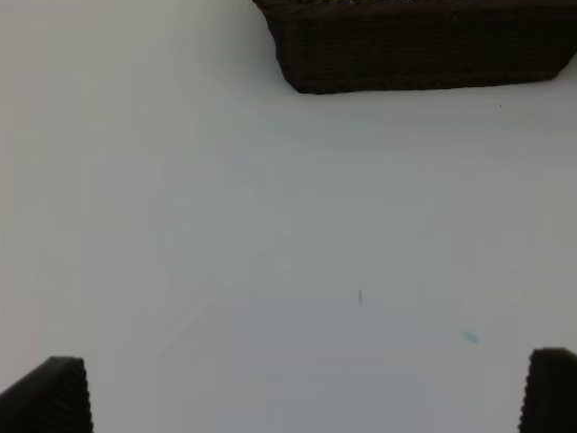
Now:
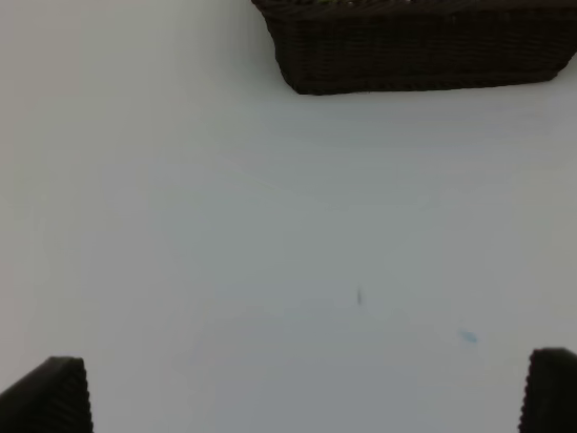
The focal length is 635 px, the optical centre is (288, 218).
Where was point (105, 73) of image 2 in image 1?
[105, 71]
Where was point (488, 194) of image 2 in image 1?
[489, 194]
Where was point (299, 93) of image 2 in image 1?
[299, 92]
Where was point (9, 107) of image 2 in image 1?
[9, 106]
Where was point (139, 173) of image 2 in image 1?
[139, 172]
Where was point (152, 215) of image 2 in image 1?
[152, 215]
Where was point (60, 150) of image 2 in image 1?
[60, 149]
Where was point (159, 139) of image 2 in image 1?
[159, 138]
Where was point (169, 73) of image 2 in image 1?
[169, 71]
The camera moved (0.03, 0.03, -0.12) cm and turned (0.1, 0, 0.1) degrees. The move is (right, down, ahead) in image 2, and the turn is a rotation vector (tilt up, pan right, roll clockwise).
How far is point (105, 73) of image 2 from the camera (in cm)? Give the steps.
Match in image 1: (105, 71)
Lens distortion: small
Without the rotation = (105, 71) rotated by (-0.1, 0, -0.1) degrees = (105, 72)
Shift in y = 72 - 73 = -1 px, too small to triangulate
Estimated depth ≈ 59.3 cm
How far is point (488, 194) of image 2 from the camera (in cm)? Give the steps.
Match in image 1: (489, 194)
Lens distortion: small
Without the rotation = (489, 194) rotated by (-0.1, 0, -0.1) degrees = (489, 195)
Shift in x = 489 - 488 = 1 px, too small to triangulate
Estimated depth ≈ 51.3 cm
